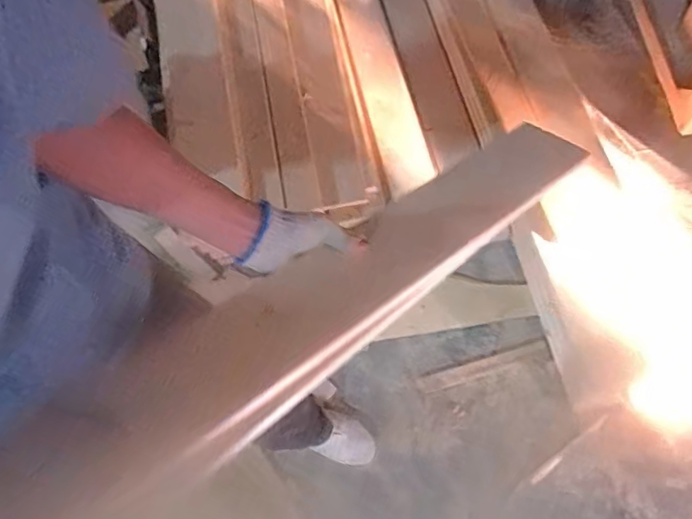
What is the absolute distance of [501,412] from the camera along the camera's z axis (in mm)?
1242

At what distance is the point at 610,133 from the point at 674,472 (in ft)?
3.070

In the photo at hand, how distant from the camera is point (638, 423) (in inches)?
46.73

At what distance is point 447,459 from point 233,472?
0.480 metres

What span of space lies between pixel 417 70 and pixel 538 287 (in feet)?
2.948

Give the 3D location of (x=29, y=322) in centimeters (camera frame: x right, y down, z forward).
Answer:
(-21.8, 4.4, 38.8)

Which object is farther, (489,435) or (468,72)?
(468,72)

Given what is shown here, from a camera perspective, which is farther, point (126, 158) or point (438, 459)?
point (438, 459)

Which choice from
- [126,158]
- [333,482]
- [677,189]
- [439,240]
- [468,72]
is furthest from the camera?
[468,72]

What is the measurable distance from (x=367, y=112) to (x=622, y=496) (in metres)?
1.177

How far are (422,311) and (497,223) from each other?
699 mm

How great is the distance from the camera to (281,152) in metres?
1.448

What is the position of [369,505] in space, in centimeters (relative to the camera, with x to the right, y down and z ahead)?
(5.4, 55.0, 119.0)

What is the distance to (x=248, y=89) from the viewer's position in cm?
153.7

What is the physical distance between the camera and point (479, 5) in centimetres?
162.9

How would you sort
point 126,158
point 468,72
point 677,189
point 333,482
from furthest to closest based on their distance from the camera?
point 468,72 → point 677,189 → point 333,482 → point 126,158

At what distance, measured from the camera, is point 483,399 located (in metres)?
1.259

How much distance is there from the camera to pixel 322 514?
1185mm

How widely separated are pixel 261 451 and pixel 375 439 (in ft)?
0.855

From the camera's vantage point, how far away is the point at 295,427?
3.455 ft

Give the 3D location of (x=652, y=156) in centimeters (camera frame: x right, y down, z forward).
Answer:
(86.6, -29.0, 149.3)

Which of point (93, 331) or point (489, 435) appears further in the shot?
point (489, 435)

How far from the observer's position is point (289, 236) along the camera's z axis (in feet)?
2.027
